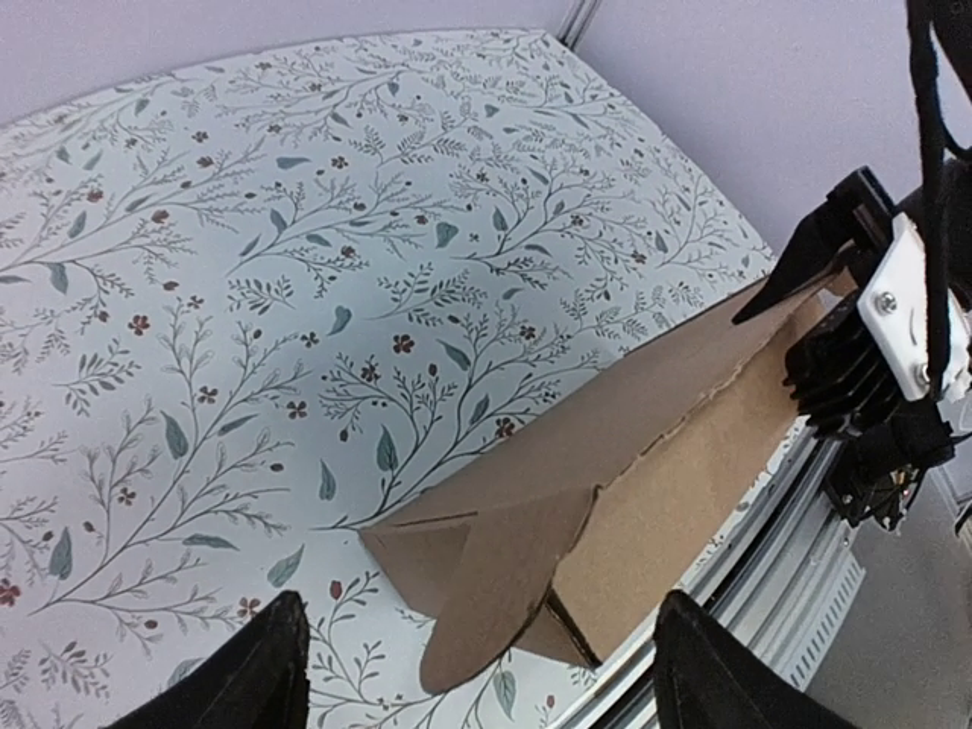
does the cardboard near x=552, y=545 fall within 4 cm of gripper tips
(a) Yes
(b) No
a
